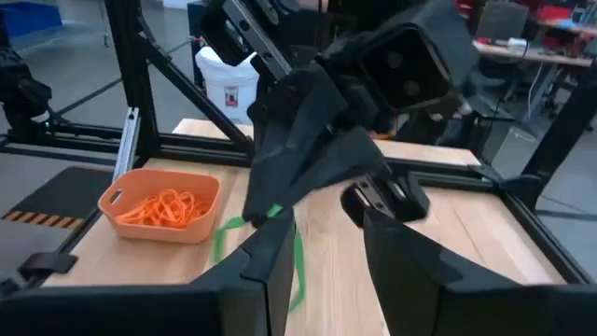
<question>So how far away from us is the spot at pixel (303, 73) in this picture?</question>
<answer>About 15.3 centimeters.</answer>
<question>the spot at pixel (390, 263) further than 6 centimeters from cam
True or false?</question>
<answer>True.</answer>
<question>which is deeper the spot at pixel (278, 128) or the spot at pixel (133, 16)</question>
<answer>The spot at pixel (133, 16).</answer>
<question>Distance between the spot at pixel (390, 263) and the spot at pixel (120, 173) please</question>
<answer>About 54.6 centimeters.</answer>
